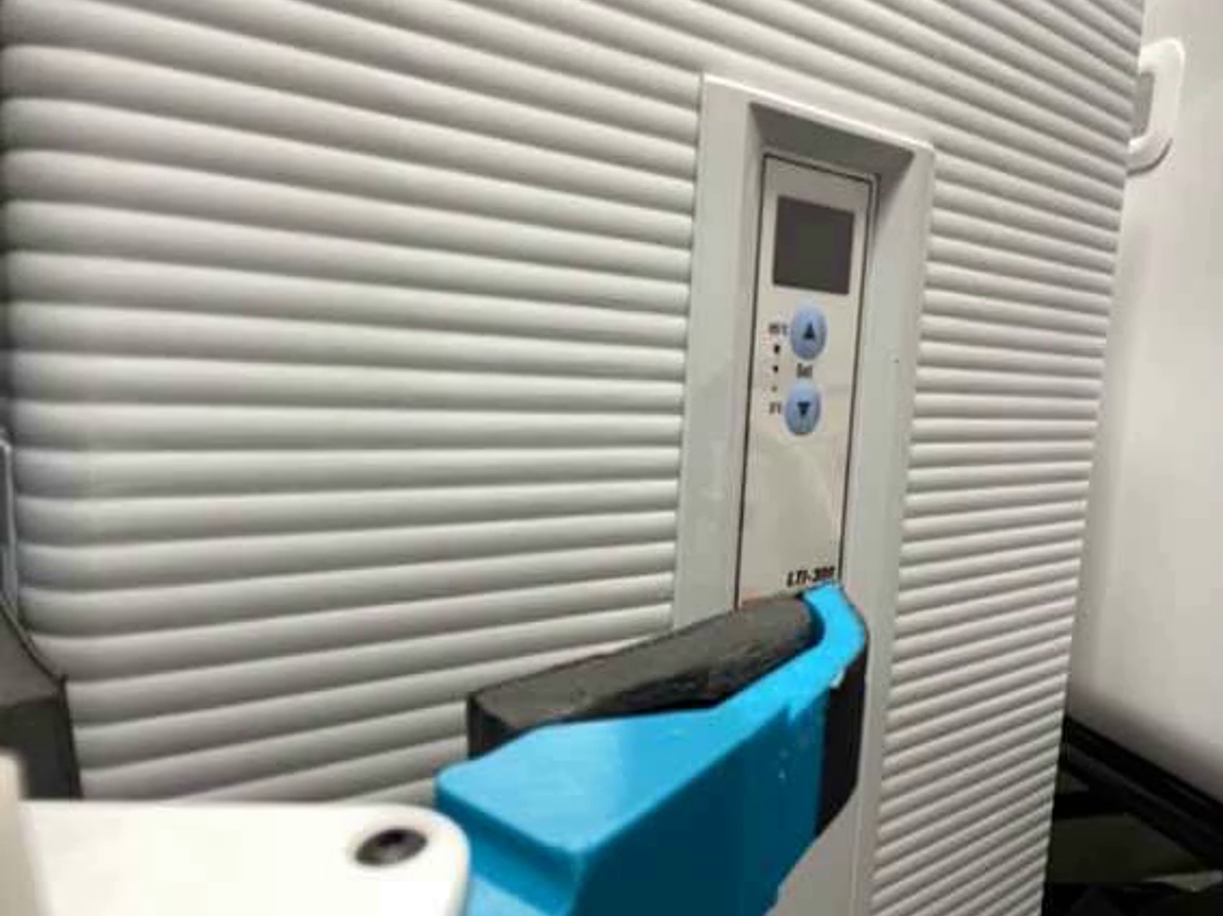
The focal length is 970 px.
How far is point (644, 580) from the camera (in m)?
0.207
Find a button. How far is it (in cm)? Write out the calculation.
Pixel: (809, 322)
Endpoints: (808, 305), (808, 359)
Size in the image = 359 - 305 = 54 px
Actual size ≈ 1.2 cm
Distance = focal length × actual size / size in the image = 970 × 1.2 / 54 = 21.6 cm
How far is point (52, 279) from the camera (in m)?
0.140
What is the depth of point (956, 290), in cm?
25.6
